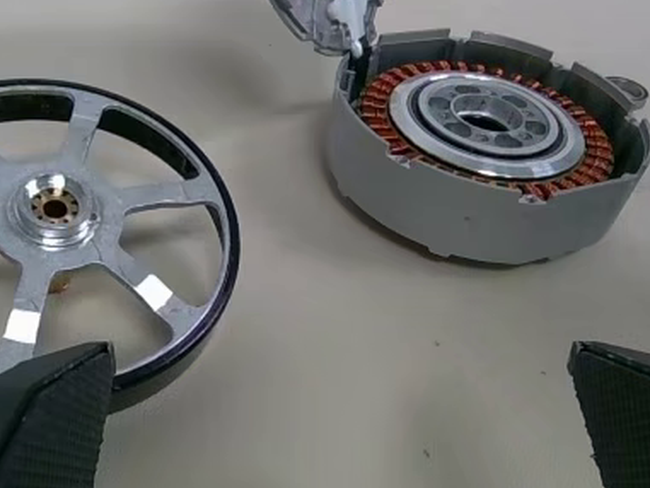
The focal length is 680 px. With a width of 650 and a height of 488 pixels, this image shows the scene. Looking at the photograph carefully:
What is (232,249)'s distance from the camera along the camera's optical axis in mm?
152

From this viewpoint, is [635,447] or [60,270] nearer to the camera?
[635,447]

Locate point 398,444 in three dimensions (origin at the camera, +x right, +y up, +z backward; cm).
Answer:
(1.6, -4.3, -14.0)

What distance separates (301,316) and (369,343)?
0.018 meters

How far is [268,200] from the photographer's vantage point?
197 mm

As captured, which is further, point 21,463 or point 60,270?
point 60,270

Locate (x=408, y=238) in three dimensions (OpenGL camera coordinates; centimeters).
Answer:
(2.3, 0.1, -18.5)

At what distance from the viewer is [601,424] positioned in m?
0.095

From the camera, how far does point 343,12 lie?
20.9 cm

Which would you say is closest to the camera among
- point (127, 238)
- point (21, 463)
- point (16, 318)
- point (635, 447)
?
point (21, 463)

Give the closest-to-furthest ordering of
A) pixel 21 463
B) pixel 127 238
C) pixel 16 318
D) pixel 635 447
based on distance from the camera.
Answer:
pixel 21 463 → pixel 635 447 → pixel 16 318 → pixel 127 238

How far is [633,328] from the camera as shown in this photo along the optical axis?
180 millimetres

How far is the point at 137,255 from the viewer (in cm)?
17.0

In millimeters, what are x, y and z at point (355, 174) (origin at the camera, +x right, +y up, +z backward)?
(8, 19, -189)

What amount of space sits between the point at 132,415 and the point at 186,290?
0.127ft

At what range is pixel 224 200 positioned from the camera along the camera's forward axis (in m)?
0.158

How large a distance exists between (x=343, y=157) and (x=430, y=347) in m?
0.062

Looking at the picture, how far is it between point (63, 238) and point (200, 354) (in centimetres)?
3.9

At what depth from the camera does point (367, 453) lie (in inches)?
5.41

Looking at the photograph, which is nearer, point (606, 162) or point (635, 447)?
point (635, 447)

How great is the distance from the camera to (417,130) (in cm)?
19.5

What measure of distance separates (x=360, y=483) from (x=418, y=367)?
0.115 ft

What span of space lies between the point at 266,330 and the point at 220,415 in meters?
0.027
